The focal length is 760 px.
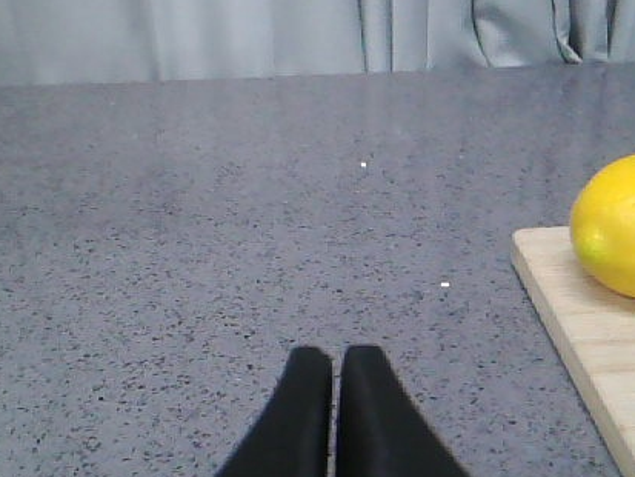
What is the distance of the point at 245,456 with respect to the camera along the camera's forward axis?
0.266ft

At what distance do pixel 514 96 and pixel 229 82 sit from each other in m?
0.26

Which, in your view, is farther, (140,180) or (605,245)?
(140,180)

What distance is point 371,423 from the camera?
3.46 inches

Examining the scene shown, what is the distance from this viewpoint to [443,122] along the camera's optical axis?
1.954ft

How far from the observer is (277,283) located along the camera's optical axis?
1.344ft

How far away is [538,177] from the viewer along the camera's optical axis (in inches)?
19.95

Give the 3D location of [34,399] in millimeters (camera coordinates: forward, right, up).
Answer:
(343, -123, -69)

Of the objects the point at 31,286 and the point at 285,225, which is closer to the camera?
the point at 31,286

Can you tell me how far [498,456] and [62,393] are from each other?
0.19 m

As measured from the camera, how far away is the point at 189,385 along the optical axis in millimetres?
344

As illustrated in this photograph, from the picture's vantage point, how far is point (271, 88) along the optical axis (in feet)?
2.23

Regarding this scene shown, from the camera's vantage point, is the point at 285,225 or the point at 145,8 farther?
the point at 145,8

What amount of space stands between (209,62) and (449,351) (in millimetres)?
443

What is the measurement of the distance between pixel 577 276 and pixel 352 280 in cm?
11.5

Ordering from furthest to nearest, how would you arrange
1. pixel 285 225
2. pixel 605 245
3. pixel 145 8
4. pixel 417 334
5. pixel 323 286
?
1. pixel 145 8
2. pixel 285 225
3. pixel 323 286
4. pixel 417 334
5. pixel 605 245

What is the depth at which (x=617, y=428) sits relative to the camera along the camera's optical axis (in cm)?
28.8

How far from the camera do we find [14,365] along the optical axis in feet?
1.19

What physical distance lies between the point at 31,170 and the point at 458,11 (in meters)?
0.39

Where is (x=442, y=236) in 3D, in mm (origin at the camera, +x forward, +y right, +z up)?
(446, 74, 1)

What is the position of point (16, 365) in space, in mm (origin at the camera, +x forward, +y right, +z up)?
(363, -139, -58)

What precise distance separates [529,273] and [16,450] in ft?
0.81

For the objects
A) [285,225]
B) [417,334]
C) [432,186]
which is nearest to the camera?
[417,334]
